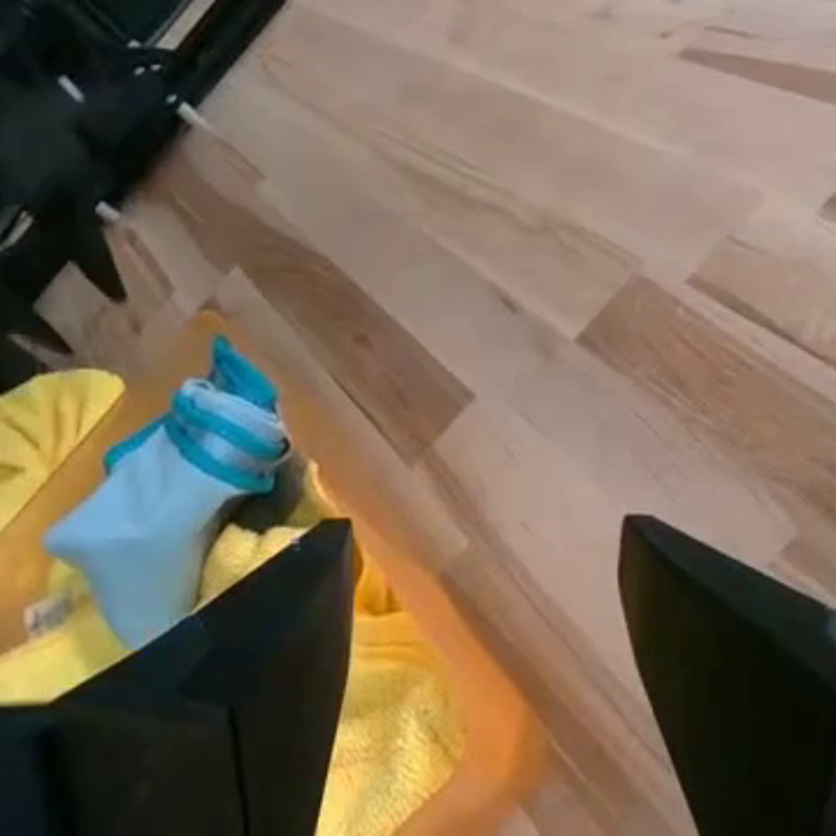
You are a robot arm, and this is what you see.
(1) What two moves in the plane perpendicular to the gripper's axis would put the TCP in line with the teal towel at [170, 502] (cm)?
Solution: Go 10.6 cm left and 7.1 cm down.
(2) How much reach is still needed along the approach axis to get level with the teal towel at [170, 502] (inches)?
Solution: About 6.2 in, forward only.
